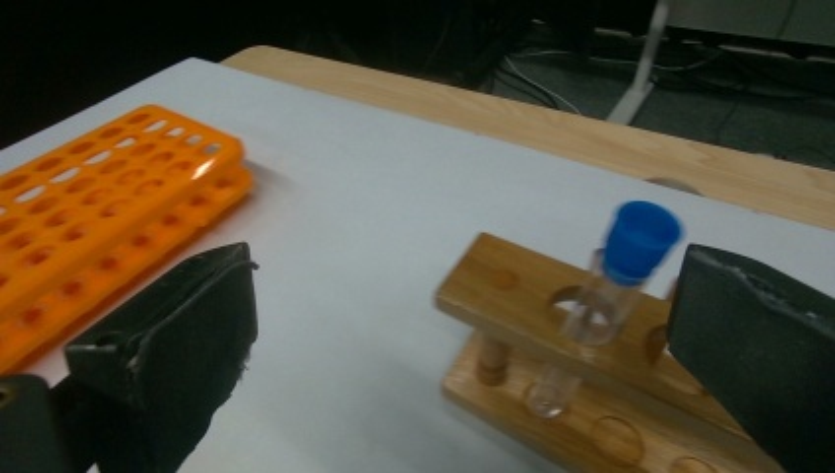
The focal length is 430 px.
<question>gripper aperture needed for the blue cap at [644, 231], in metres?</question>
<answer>0.014 metres.</answer>
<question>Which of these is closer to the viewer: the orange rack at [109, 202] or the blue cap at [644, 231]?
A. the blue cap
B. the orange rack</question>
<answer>A. the blue cap</answer>
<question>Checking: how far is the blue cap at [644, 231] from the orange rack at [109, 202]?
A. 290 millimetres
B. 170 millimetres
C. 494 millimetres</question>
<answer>A. 290 millimetres</answer>
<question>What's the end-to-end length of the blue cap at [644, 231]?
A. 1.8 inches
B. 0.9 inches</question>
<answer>B. 0.9 inches</answer>
